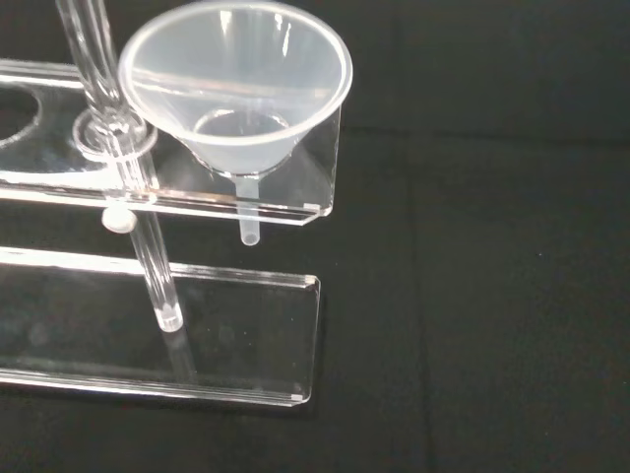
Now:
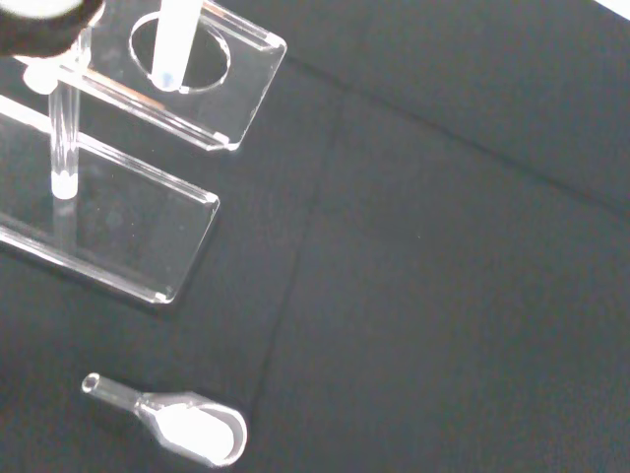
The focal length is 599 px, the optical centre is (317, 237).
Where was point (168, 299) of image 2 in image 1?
[306, 397]
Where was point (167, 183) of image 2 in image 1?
[264, 281]
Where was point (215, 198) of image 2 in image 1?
[314, 279]
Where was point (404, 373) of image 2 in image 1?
[582, 397]
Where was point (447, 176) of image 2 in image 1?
[538, 174]
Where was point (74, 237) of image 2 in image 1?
[193, 366]
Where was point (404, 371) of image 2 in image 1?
[581, 393]
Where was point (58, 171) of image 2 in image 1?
[160, 307]
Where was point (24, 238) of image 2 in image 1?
[147, 384]
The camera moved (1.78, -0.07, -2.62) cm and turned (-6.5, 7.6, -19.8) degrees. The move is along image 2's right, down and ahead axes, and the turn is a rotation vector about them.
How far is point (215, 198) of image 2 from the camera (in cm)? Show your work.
In image 1: (314, 279)
Lens distortion: small
Without the rotation = (314, 279) rotated by (6.5, -7.6, 19.8) degrees = (233, 195)
Shift in x = 233 - 215 = 18 px
Pixels from centre = 233 - 317 = -84 px
Depth = (focal length * move right - pixels from centre * move ahead) / shift = (599 * 1.78 - (-84) * (-2.62)) / 18 = (1066.22 - 220.08) / 18 = 846.14 / 18 = 47.0 cm
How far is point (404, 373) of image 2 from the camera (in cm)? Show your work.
In image 1: (582, 397)
Lens distortion: small
Without the rotation = (582, 397) rotated by (6.5, -7.6, 19.8) degrees = (434, 383)
Shift in x = 434 - 404 = 30 px
Pixels from centre = 434 - 317 = 117 px
Depth = (focal length * move right - pixels from centre * move ahead) / shift = (599 * 1.78 - 117 * (-2.62)) / 30 = (1066.22 - (-306.54)) / 30 = 1372.76 / 30 = 45.8 cm
